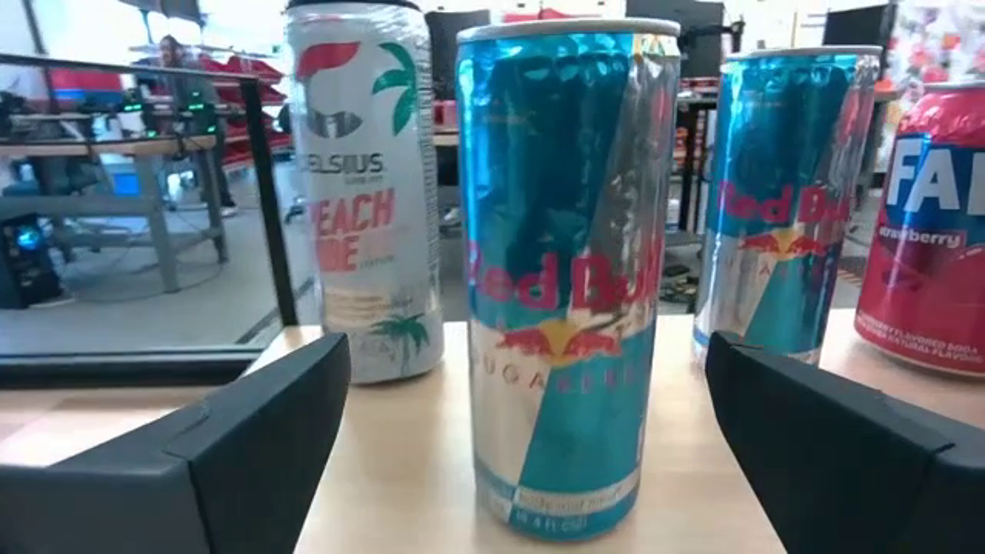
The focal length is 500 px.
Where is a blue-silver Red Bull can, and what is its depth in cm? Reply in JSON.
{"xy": [562, 270], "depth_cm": 11.2}
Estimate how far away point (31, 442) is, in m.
0.261
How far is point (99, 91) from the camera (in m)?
2.929
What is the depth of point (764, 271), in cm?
19.3
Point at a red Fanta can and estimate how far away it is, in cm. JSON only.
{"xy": [924, 231], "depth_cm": 20.6}
